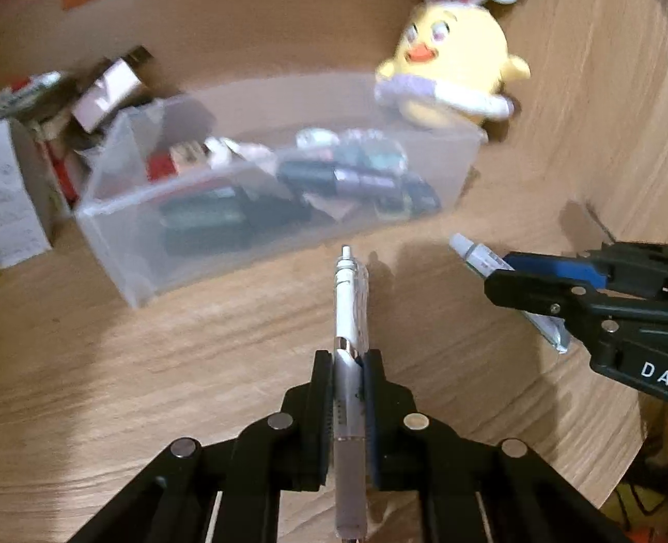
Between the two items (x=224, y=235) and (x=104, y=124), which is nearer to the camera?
(x=224, y=235)

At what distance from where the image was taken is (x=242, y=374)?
0.498 feet

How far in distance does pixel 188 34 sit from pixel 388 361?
1.267 feet

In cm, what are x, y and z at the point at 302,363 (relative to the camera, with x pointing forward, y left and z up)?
(15.7, 1.6, -4.7)

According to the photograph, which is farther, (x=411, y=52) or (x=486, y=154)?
(x=486, y=154)

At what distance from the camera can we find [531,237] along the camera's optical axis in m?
0.24

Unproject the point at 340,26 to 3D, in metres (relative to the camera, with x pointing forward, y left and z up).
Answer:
(0.321, -0.003, 0.317)

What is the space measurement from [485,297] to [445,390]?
0.244 feet

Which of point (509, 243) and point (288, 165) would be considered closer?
point (288, 165)

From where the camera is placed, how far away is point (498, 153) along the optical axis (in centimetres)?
34.5

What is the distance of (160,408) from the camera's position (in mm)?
134

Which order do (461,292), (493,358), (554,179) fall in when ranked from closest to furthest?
(493,358) → (461,292) → (554,179)

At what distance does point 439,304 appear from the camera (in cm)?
18.6

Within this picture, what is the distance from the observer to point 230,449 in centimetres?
7.2

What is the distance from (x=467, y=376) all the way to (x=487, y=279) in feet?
0.18

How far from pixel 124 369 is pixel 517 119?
48.4 centimetres

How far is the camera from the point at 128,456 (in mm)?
114

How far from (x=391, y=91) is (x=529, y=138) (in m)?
0.20

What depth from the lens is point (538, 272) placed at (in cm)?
14.0

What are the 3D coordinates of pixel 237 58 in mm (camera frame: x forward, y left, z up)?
(307, 119, 256)

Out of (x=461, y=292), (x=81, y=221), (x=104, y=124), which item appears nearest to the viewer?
(x=81, y=221)

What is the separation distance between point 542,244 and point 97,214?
1.025 ft

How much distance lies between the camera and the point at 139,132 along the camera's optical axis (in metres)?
0.23
